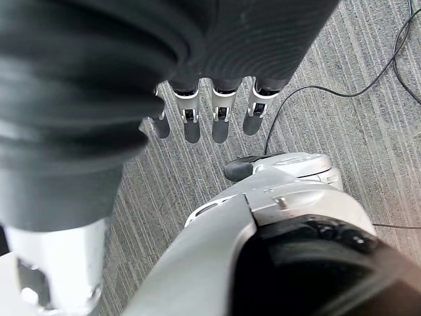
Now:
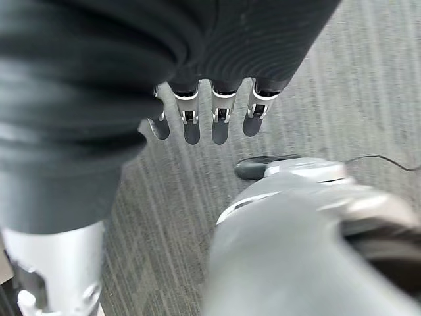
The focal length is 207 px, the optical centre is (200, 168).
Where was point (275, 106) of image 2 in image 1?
hidden
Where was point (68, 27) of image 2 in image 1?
on the gripper
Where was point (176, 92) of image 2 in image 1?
on the gripper
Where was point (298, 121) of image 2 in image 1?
hidden
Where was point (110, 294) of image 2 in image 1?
hidden
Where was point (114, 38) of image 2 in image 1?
on the gripper
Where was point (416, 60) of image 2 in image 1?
out of view
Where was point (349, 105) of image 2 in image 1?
hidden
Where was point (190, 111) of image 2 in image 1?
on the gripper
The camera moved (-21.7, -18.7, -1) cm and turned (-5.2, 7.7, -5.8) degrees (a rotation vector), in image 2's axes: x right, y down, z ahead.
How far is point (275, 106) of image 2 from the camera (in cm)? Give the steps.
In image 1: hidden, so can't triangulate
Depth ≈ 61.1 cm
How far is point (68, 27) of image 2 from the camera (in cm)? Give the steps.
In image 1: it moves with the camera, so can't triangulate
Depth ≈ 4.0 cm
